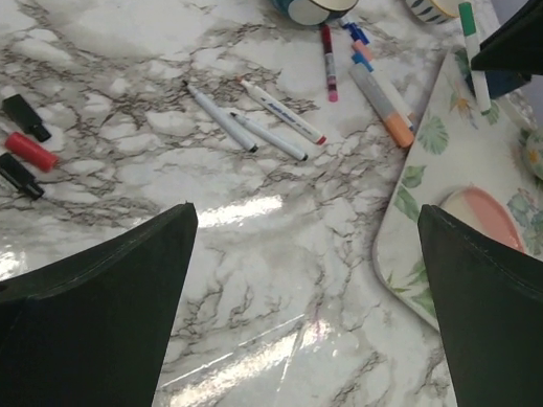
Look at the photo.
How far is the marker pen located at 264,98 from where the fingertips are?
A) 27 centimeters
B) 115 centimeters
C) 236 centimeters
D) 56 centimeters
A

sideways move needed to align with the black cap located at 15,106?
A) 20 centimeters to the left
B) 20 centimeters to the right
A

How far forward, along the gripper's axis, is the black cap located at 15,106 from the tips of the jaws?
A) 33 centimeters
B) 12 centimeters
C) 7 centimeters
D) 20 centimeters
B

